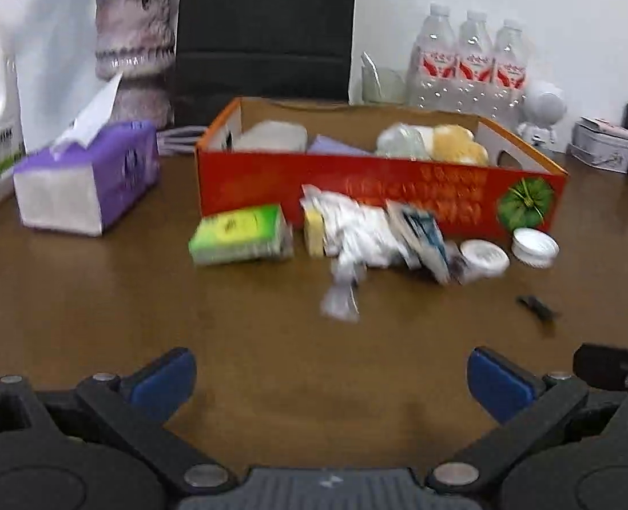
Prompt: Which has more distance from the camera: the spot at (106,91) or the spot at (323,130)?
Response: The spot at (323,130)

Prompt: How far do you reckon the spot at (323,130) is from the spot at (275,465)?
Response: 43.8 cm

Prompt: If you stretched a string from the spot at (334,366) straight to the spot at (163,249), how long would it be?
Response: 17.6 cm

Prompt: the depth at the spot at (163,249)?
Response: 32.8 cm

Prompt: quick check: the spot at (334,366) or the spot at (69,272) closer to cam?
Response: The spot at (334,366)

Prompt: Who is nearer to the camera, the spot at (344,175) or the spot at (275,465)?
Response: The spot at (275,465)

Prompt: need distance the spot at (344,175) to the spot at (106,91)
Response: 25.0 cm

